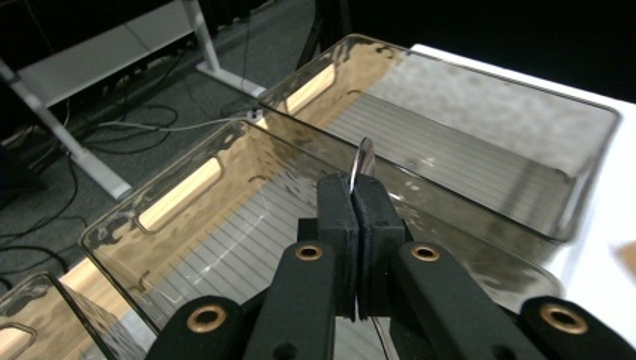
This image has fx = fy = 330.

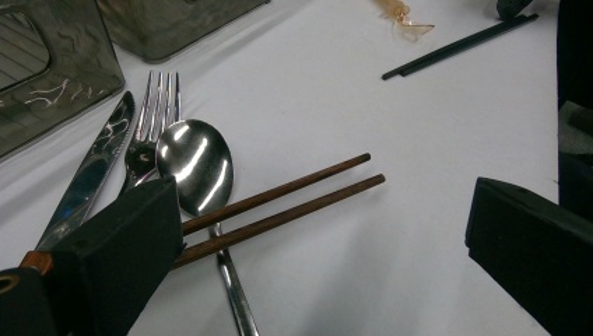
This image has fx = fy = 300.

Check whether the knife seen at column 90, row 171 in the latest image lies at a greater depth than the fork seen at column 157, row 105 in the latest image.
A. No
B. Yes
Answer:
A
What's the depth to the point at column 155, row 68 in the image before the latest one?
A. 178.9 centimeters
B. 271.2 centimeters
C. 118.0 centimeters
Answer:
A
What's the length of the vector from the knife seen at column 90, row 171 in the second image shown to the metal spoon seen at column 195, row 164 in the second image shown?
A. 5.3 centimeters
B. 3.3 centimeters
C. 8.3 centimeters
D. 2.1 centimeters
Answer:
A
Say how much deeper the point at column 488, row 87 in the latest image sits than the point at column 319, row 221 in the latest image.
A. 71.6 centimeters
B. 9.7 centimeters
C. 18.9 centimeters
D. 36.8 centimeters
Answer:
B
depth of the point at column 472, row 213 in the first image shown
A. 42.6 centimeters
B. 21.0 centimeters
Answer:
B
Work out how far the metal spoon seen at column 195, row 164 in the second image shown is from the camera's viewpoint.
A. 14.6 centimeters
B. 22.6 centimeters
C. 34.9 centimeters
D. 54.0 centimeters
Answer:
A
